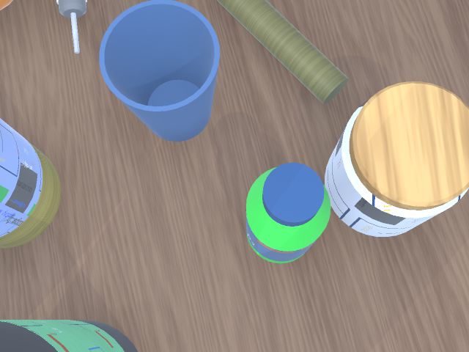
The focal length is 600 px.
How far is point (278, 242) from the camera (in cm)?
32.2
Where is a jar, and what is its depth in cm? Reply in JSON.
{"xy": [400, 159], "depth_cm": 31.9}
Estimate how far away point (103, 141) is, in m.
0.433
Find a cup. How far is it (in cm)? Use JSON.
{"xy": [163, 66], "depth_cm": 41.9}
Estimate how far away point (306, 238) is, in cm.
32.1
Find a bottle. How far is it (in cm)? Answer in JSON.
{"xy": [286, 212], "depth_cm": 29.2}
